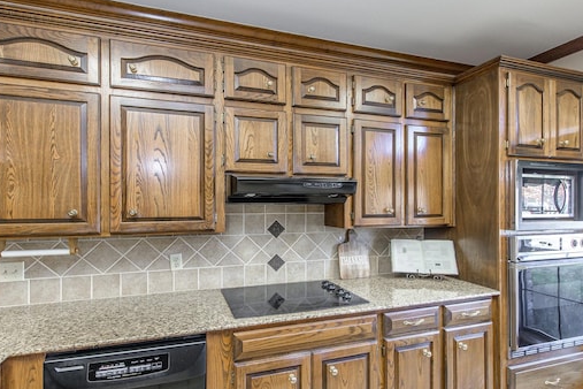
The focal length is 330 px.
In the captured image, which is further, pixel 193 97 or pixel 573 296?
pixel 573 296

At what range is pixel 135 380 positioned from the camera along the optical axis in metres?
1.38

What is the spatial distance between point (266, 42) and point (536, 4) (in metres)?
1.57

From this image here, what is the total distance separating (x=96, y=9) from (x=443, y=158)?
238 centimetres

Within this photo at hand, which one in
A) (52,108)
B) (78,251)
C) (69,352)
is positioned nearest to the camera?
(69,352)

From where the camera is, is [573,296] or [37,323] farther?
[573,296]

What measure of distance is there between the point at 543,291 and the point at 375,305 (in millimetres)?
1216

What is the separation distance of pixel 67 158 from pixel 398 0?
6.36 ft

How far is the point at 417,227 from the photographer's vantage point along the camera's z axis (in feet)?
8.37

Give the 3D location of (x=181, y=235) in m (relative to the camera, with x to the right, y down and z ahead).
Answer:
(-0.67, 0.25, 2.00)

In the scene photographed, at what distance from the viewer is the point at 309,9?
195 centimetres

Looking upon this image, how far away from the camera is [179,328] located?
59.5 inches

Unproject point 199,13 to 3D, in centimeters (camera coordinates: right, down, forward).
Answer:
(-54, -107, 197)

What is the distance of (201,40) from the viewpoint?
1.84m

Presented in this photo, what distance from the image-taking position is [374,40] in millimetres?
2331

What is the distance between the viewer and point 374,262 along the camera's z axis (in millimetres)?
2587

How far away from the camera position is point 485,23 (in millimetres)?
2164

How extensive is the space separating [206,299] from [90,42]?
150 centimetres

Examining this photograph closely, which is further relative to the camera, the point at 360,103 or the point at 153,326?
the point at 360,103

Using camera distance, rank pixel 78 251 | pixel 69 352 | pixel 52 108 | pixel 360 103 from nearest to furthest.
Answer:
pixel 69 352 → pixel 52 108 → pixel 78 251 → pixel 360 103

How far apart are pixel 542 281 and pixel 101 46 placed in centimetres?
295

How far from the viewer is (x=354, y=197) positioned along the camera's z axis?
219 centimetres

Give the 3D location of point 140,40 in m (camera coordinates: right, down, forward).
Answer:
(-0.79, -0.80, 1.74)
